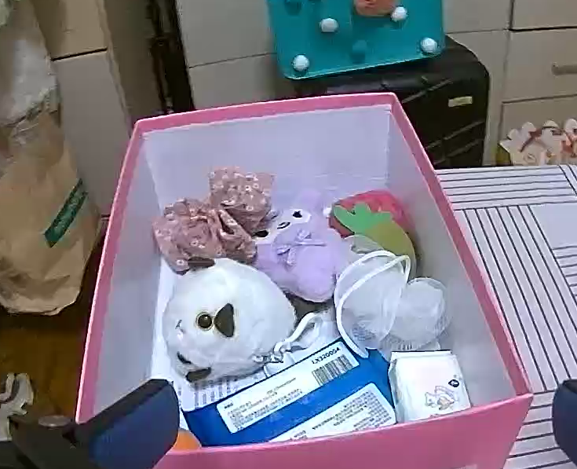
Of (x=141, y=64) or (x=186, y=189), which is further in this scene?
(x=141, y=64)

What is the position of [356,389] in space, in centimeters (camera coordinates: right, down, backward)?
(4.0, 9.3, -34.5)

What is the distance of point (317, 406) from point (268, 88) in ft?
3.088

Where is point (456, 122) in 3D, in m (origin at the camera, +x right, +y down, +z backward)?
(0.308, -0.210, -1.043)

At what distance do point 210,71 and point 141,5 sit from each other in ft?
1.077

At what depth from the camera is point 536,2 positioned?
1.132 meters

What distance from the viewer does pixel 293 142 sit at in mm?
461

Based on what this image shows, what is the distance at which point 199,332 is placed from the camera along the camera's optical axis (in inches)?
13.52

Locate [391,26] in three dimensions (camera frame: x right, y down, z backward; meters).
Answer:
(0.168, -0.355, -0.943)

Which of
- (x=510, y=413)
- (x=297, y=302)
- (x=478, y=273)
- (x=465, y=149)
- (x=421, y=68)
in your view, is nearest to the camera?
(x=510, y=413)

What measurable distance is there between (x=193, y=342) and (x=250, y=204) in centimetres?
10.5

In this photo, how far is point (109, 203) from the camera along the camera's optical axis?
1.442 m

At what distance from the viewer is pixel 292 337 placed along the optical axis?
37.8cm

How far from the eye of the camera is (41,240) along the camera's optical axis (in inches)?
42.57

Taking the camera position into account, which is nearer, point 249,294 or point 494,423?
point 494,423

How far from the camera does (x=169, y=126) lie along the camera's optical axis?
0.446 meters

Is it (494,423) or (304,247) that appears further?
(304,247)

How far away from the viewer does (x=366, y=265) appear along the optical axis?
37.1cm

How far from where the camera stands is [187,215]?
1.484ft

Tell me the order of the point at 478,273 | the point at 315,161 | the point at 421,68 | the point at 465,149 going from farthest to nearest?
the point at 465,149, the point at 421,68, the point at 315,161, the point at 478,273

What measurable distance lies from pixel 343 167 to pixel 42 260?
818mm

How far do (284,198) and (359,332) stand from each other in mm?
172

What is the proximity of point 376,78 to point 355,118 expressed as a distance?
57.5 centimetres
